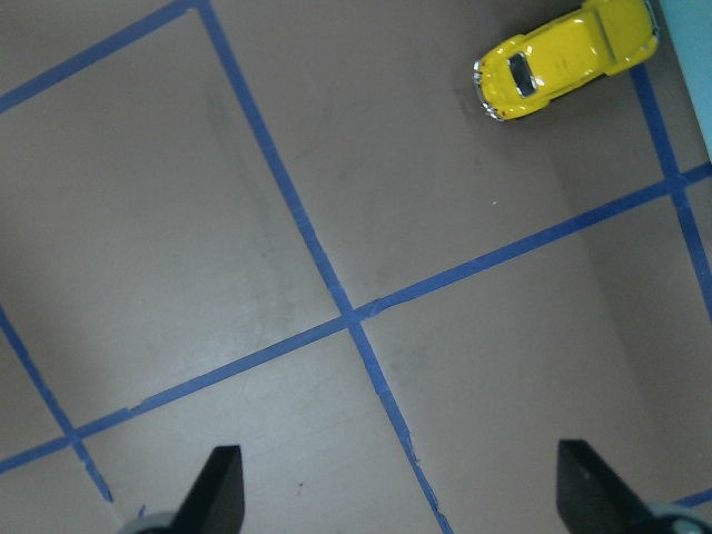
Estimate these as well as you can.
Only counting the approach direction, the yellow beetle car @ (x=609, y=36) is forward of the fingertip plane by 153mm.
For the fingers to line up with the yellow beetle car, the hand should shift 133mm to the right.
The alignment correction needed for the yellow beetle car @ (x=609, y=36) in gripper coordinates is 133mm to the right and 179mm up.
